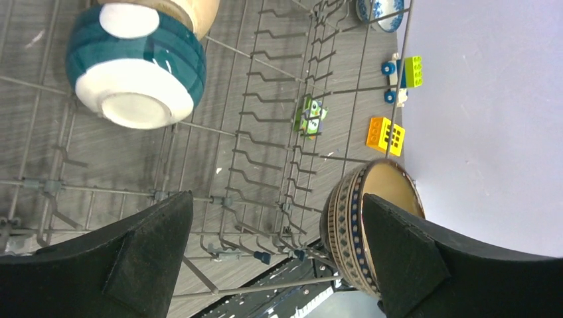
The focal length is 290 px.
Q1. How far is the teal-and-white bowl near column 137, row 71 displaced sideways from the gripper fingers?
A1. left: 10.4 cm

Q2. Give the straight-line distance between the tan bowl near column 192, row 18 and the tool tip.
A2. 19.2 cm

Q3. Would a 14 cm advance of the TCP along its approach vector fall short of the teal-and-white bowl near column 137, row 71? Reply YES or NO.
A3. NO

